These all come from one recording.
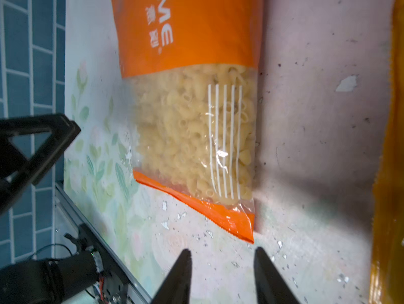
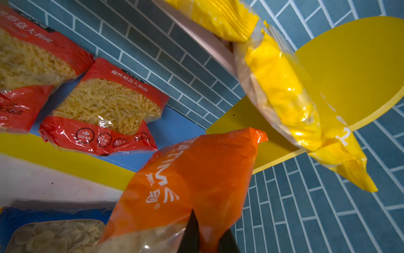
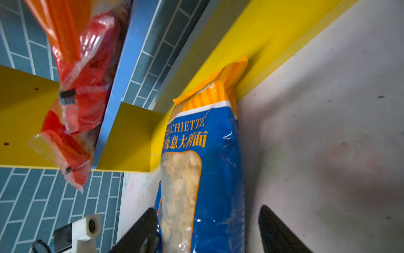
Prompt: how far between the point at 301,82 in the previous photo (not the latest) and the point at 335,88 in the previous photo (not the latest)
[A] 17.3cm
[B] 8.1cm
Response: [A]

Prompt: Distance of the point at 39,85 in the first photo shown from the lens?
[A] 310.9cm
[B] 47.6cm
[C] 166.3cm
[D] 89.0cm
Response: [B]

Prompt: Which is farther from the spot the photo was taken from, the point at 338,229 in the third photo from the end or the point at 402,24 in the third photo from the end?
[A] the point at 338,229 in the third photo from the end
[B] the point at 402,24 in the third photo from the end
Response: [A]

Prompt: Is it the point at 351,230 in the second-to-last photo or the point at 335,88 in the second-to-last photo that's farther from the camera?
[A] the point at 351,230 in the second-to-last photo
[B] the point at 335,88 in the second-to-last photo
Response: [A]

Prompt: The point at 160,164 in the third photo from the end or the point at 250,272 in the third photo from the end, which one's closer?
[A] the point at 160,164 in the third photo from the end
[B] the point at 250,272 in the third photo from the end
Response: [B]

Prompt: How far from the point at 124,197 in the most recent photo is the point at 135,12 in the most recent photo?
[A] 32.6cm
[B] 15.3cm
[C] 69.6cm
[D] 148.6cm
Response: [C]

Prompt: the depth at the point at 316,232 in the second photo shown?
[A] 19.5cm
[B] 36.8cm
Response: [B]

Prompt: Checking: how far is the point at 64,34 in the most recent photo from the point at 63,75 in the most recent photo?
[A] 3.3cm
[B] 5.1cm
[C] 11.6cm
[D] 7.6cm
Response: [A]

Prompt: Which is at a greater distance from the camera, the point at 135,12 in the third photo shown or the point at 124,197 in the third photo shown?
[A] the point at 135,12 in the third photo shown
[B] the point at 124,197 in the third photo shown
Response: [B]

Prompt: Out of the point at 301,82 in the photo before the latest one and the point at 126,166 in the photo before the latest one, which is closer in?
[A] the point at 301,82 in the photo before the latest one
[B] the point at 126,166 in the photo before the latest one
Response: [A]

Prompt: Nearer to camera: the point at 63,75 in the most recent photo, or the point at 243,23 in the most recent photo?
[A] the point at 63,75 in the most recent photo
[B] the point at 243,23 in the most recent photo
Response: [A]

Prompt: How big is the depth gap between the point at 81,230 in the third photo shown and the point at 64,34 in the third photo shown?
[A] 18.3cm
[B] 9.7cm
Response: [B]

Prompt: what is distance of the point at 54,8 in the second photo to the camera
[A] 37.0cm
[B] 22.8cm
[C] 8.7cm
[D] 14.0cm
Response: [A]

